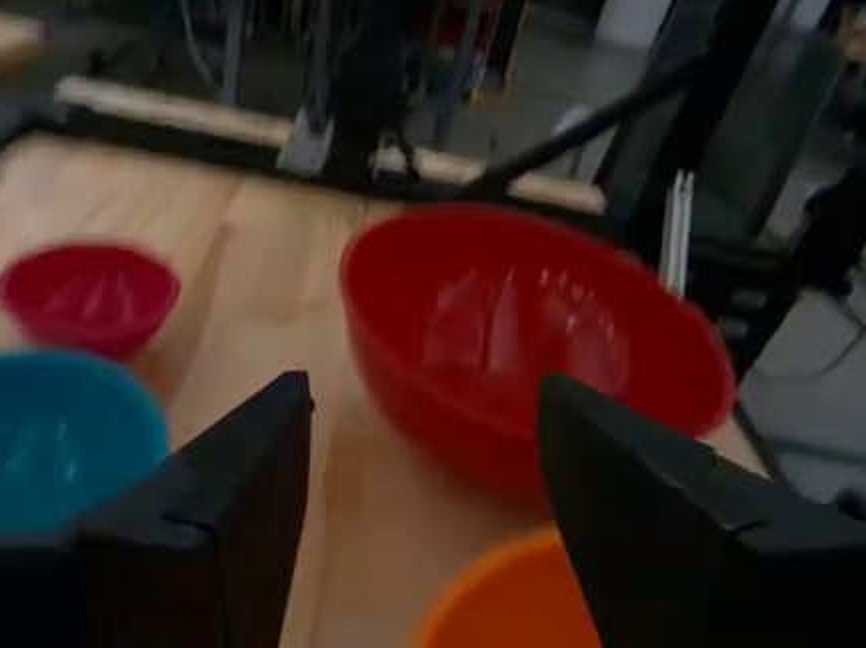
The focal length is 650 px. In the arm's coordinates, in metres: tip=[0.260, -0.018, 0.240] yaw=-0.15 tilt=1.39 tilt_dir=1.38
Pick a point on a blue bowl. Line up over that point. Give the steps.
Blue bowl: pixel (7, 437)
Where the gripper would land: below the image
Offset right in the image ≈ -0.176 m
Offset up in the image ≈ 0.183 m
Image right, in the arm's axes = (cos(yaw), sin(yaw)) = (cos(-0.15), sin(-0.15)) = (0.989, -0.149)
Image up, in the arm's axes = (-sin(yaw), cos(yaw)) = (0.149, 0.989)
Move = offset right × image right + offset up × image up = -0.176 × (0.989, -0.149) + 0.183 × (0.149, 0.989) = (-0.147, 0.207) m
Target = tip + move = (0.260, -0.018) + (-0.147, 0.207) = (0.113, 0.189) m
Length of the move = √((-0.147)² + 0.207²) = 0.254 m
Lined up already (within 0.02 m)? 0.254 ≥ 0.02, so no
